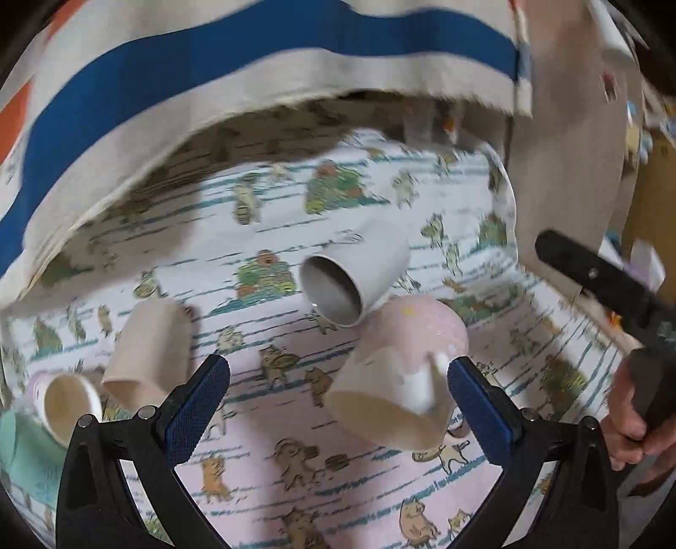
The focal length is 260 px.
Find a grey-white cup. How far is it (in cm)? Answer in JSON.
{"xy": [355, 276], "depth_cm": 22.3}
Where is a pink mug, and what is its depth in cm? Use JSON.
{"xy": [405, 363], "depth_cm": 13.4}
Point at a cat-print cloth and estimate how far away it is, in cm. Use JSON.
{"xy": [338, 486], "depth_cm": 14.2}
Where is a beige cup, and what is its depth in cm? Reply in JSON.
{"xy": [148, 351], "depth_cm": 16.6}
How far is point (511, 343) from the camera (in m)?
0.23
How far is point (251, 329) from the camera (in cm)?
27.1
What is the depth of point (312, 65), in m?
0.15
